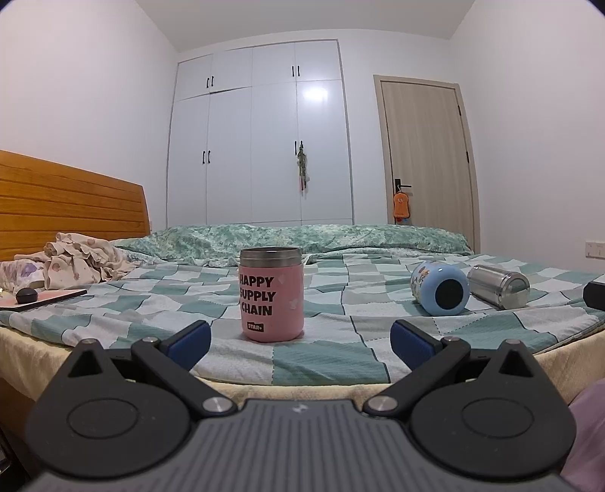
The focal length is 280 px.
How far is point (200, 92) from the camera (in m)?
2.450
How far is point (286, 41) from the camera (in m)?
2.367
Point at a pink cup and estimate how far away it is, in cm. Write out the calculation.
Position in the image: (272, 299)
Opposite edges: (240, 295), (303, 293)
Size in pixels = √((303 - 240)² + (295 - 293)²) = 63 px
Actual size ≈ 7.9 cm
Depth = focal length × actual size / size in pixels = 280 × 7.9 / 63 = 35.1 cm
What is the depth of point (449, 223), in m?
2.365
